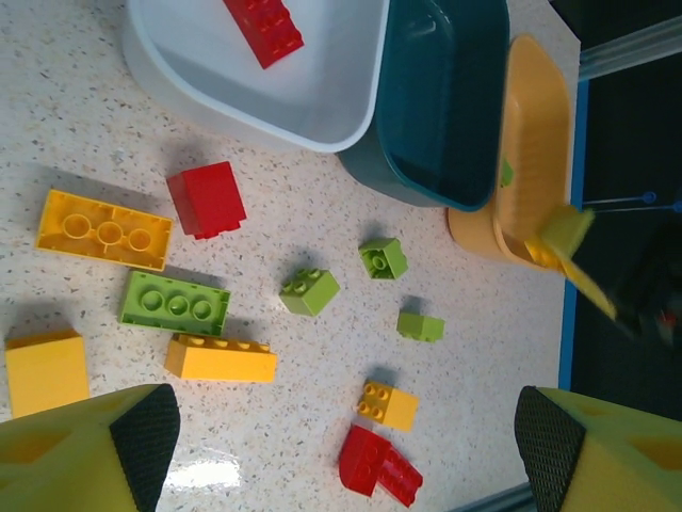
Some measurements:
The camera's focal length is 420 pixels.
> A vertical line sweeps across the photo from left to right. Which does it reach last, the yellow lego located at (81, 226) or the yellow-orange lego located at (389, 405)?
the yellow-orange lego
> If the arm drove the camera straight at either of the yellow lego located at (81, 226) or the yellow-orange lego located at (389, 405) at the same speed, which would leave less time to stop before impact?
the yellow lego
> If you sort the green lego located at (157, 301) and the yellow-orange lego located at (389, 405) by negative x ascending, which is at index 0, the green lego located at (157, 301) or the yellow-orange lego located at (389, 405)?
the yellow-orange lego
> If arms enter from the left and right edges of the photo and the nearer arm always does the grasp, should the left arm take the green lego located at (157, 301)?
yes
